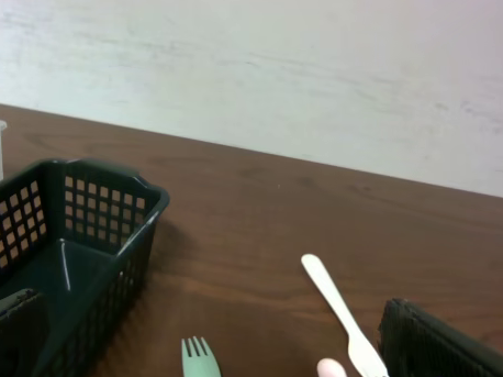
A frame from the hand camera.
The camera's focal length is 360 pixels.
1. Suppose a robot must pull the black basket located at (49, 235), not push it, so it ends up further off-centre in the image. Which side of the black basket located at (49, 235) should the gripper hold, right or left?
left
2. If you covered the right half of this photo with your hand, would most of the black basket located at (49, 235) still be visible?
yes
